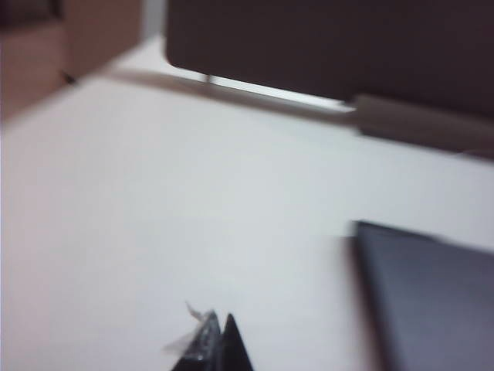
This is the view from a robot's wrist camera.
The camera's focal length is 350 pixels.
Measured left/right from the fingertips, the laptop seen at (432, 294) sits 16.6 centimetres right.
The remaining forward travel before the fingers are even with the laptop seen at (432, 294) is 16.4 centimetres.
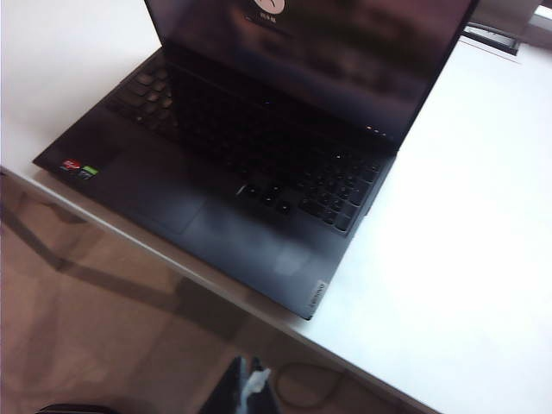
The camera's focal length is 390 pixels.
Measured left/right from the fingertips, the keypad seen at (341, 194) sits 7.1 centimetres right.
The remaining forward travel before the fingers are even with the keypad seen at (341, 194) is 33.1 centimetres.
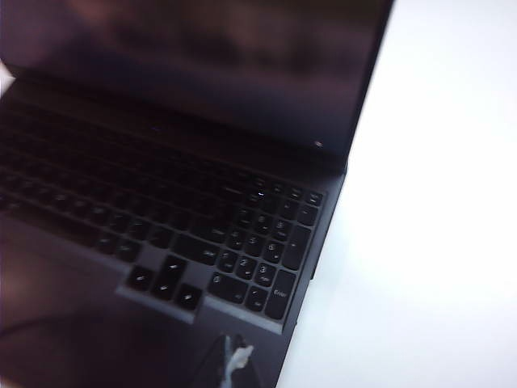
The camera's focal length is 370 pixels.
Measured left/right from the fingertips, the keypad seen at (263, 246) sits 0.6 centimetres right.
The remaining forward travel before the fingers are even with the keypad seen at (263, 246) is 16.1 centimetres.
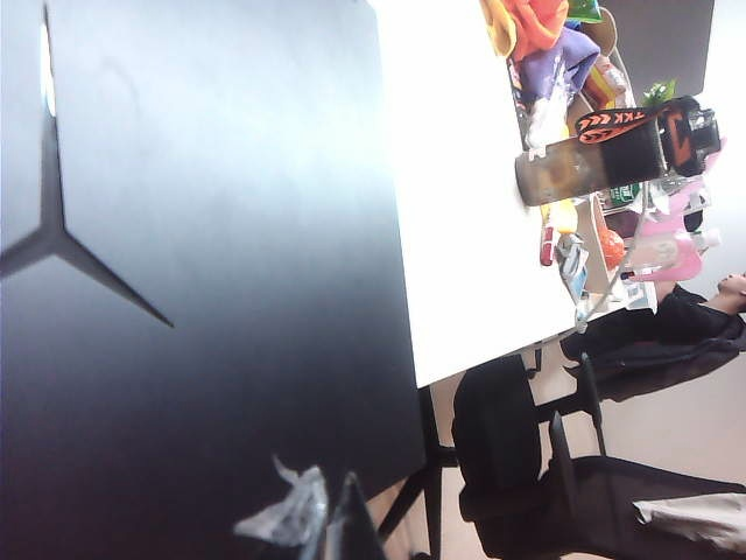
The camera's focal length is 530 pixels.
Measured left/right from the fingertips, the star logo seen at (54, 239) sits 6.8 centimetres left.
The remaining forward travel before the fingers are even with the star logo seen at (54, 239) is 4.8 centimetres.
